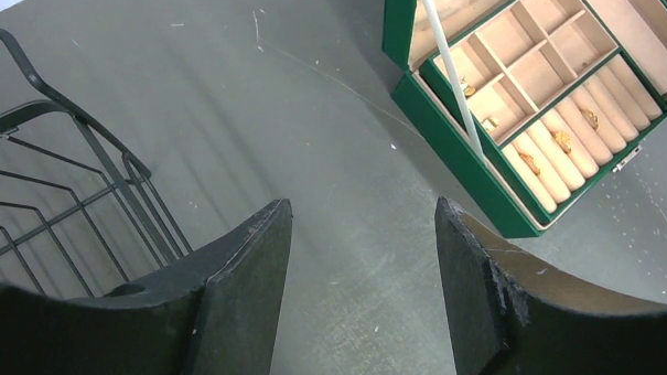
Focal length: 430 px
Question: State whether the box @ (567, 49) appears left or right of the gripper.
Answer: right

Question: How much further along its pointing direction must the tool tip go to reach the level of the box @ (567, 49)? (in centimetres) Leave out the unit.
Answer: 23.0

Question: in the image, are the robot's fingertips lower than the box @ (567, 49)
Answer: yes

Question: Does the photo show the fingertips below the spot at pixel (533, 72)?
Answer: yes

